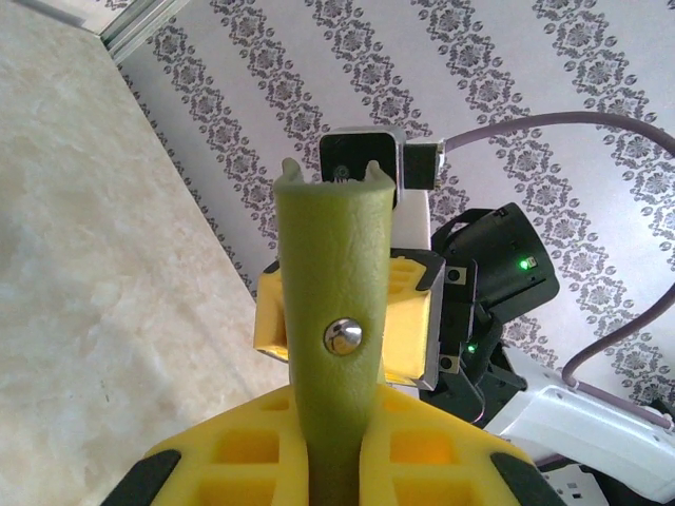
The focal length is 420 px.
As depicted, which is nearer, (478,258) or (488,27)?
(478,258)

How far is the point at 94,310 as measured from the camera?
40.8cm

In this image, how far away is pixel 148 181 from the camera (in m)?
0.589

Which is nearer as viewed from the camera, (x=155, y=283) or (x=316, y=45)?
(x=155, y=283)

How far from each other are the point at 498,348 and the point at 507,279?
0.088m

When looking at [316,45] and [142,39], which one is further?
[142,39]

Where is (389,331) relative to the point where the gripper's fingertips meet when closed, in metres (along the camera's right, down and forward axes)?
(0.020, -0.007, 0.055)

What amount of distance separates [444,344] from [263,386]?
0.430m

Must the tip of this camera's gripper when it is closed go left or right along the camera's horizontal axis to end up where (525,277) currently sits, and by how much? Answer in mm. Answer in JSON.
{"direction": "right", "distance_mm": 125}

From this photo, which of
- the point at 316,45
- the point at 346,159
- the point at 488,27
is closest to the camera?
the point at 346,159

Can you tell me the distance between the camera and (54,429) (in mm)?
323

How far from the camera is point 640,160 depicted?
582 millimetres

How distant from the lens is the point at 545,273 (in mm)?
266

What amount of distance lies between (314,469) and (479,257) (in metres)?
0.223

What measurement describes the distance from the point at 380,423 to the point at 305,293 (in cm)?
3.0

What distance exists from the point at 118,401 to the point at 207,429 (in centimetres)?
37.4

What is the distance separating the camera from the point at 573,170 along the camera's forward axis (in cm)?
60.5

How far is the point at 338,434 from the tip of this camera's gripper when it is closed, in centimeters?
2.7

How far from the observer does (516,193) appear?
630 mm

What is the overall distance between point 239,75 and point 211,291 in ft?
1.217

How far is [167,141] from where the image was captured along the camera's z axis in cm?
75.0

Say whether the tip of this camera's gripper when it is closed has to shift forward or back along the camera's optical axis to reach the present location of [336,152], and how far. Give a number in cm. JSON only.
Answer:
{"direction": "forward", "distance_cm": 11.6}

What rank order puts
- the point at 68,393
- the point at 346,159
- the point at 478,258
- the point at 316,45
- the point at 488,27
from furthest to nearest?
the point at 316,45
the point at 488,27
the point at 68,393
the point at 478,258
the point at 346,159

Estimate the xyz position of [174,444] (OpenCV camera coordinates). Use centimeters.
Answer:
(-2.5, 3.0, 6.6)

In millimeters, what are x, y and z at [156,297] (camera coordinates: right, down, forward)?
(-207, 49, 491)

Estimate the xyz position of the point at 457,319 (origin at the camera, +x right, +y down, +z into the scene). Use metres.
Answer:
(0.064, 0.032, 0.209)

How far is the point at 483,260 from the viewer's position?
10.44 inches
